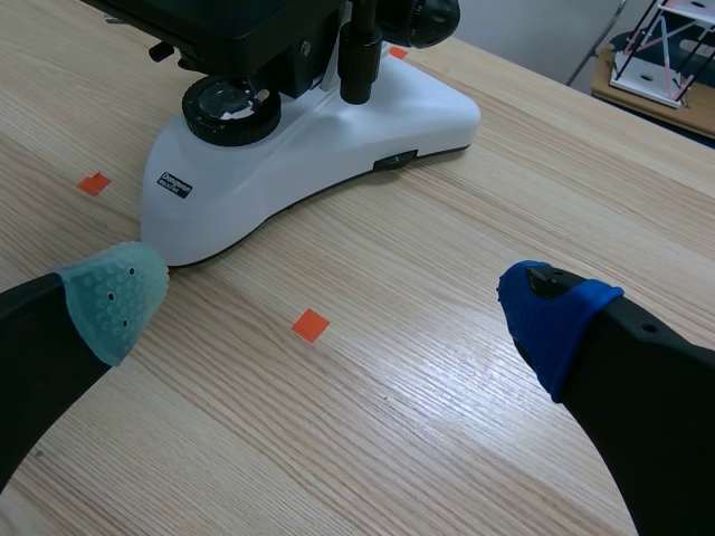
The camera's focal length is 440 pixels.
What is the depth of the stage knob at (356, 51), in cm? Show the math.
Physical span ≈ 2.6 cm
Opposite edges: (338, 50), (379, 53)
Apparent span = sqrt((379 - 338)^2 + (53 - 50)^2) = 41 px
Depth = focal length * physical span / apparent span = 440 * 2.6 / 41 = 27.9 cm
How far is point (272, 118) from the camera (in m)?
0.289
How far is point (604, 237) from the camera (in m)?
0.373
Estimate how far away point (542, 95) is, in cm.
47.1
